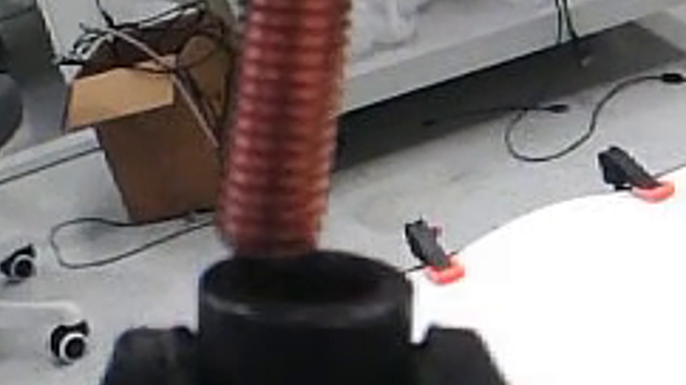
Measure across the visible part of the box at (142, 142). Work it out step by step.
Actual size ≈ 36.5 cm
Endpoints: (133, 222), (157, 25)
Size in the image = √((157 - 133)² + (222 - 25)²) = 198 px
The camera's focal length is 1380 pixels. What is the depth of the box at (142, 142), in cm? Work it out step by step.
Distance = focal length × actual size / size in the image = 1380 × 36.5 / 198 = 254.4 cm
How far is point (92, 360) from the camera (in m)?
2.125
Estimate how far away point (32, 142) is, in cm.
299.3
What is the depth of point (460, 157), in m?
2.470
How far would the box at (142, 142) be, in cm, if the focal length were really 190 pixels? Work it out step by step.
Distance = focal length × actual size / size in the image = 190 × 36.5 / 198 = 35.0 cm
